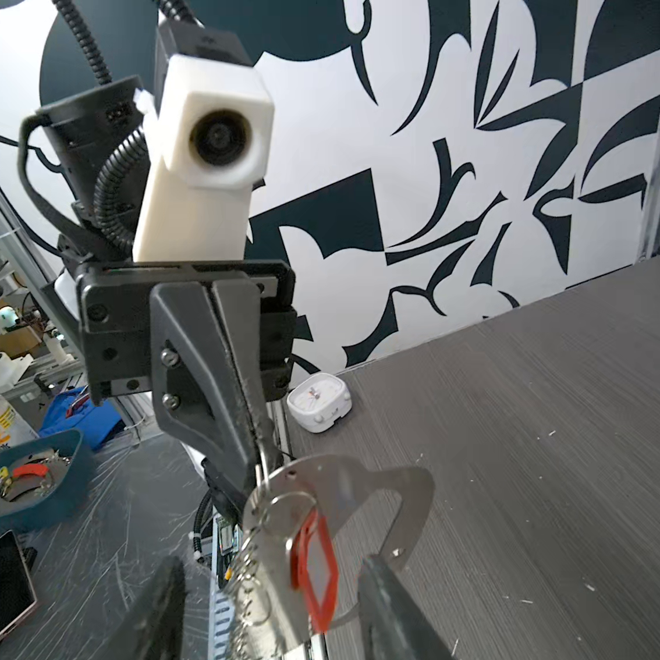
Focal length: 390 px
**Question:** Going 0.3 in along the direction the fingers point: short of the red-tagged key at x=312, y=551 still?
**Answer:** Yes.

